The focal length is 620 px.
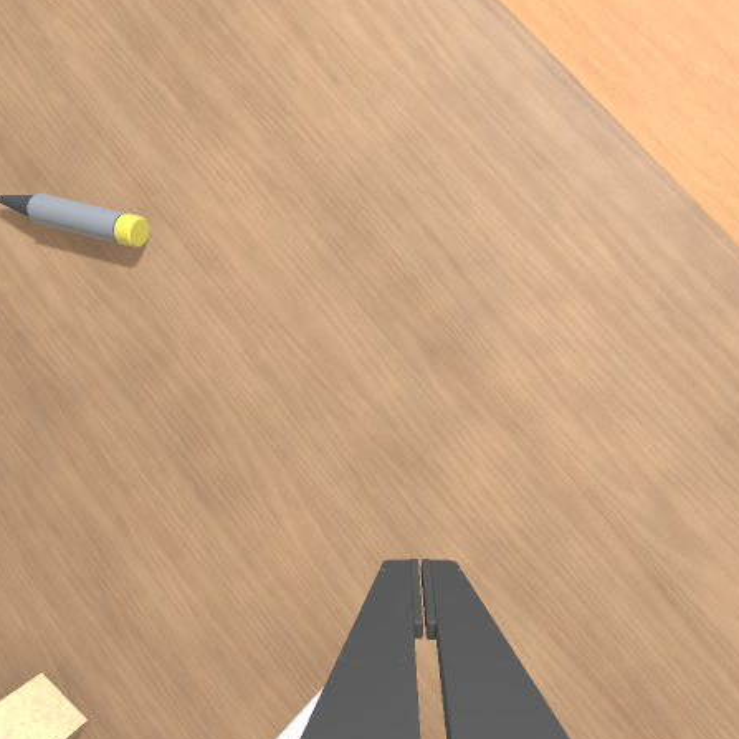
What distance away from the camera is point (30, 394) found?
33.5 cm

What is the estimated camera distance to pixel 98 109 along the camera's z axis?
31.0cm

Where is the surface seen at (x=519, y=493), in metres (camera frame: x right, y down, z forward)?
(0.064, 0.052, 0.262)

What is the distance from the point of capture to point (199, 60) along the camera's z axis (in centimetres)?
29.2

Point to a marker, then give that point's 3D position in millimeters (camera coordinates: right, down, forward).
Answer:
[80, 217], at (-137, -73, 300)

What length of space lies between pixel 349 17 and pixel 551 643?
11.21 inches

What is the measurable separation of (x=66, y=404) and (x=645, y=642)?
29.3 cm

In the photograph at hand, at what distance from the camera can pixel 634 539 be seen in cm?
25.0

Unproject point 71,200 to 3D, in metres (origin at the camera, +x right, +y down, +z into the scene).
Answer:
(-0.145, -0.083, 0.308)

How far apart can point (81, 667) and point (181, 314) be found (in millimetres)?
192

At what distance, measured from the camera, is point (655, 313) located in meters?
0.24

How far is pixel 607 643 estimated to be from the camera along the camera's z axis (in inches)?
10.10

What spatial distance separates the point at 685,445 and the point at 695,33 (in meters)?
0.94

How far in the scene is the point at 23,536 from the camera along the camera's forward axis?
1.127ft

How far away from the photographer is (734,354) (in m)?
0.23
